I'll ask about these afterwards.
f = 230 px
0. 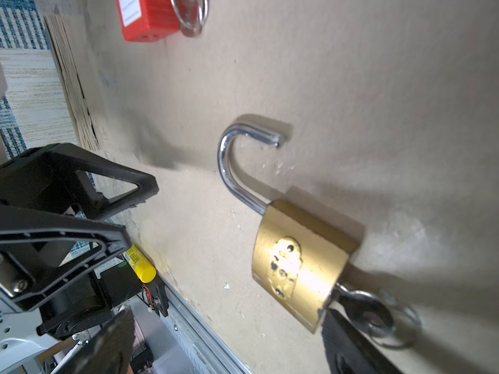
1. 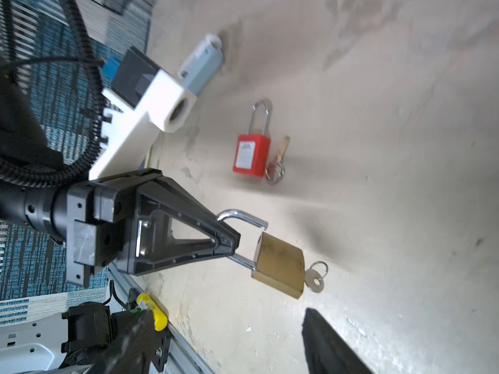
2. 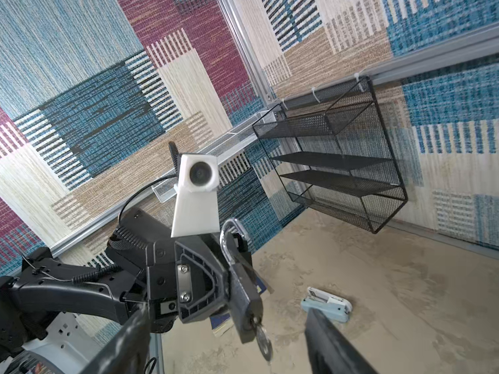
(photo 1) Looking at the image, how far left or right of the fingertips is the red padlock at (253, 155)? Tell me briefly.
Something like 1.3 inches right.
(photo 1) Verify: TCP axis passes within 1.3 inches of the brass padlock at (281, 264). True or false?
false
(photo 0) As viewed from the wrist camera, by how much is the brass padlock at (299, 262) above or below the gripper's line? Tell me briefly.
Move 1.0 inches up.
